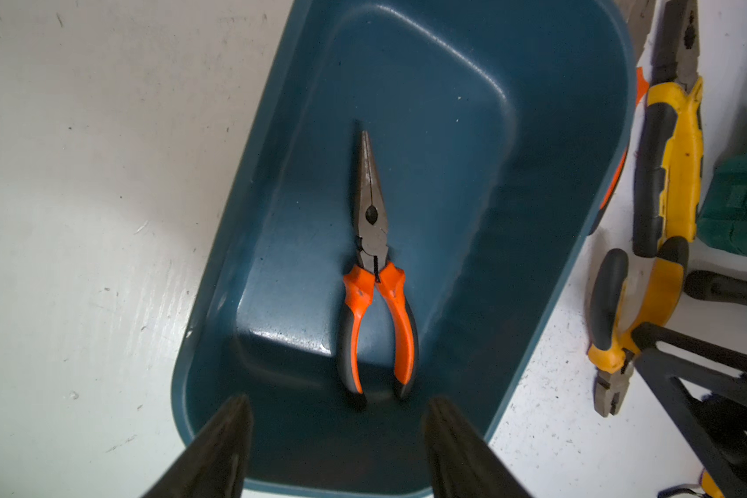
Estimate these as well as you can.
Distance from the fingertips to the storage box at <558, 210>: 15.6 centimeters.
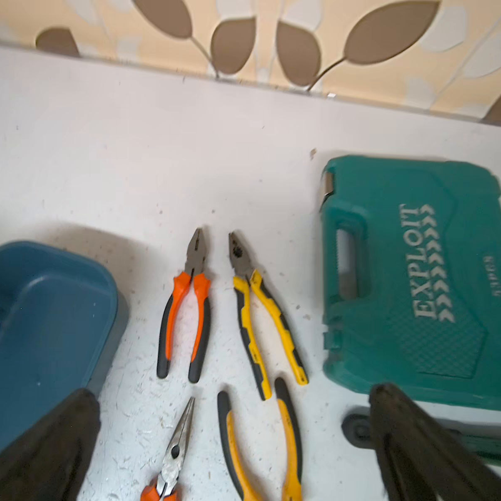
Distance from the fingertips to the combination pliers at <202, 312>: 22.1 centimeters.
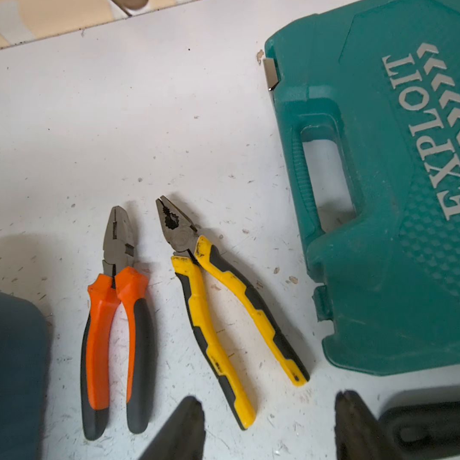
Distance from the fingertips to the orange combination pliers at <100, 348>: 17.7 centimeters.
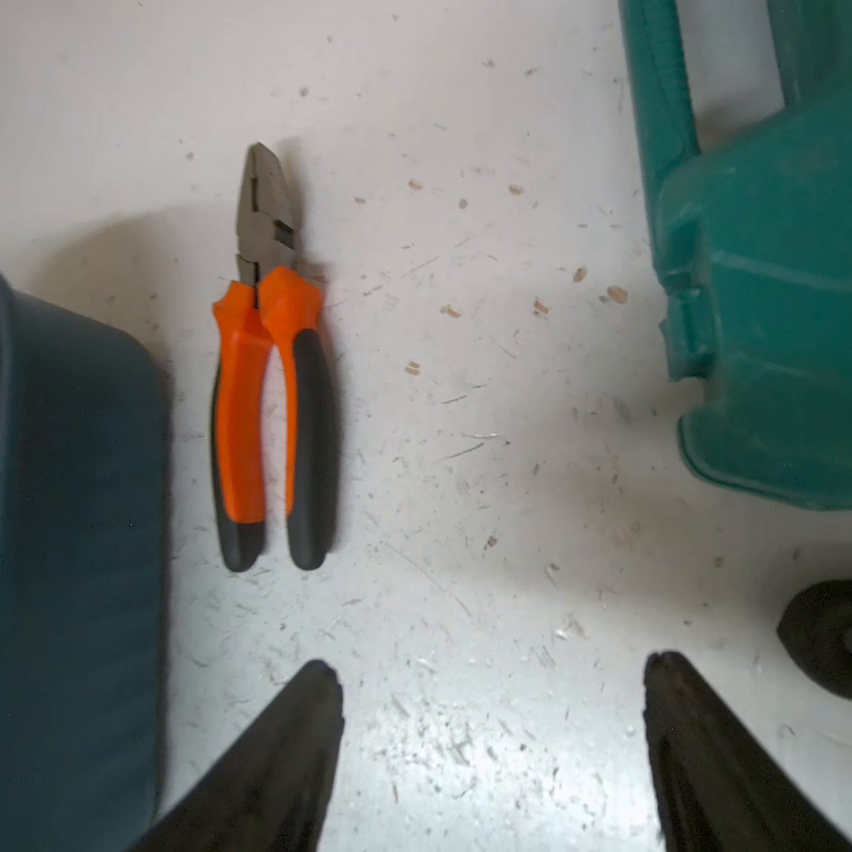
Distance from the fingertips to the orange pliers at <264, 317>: 15.2 centimeters.
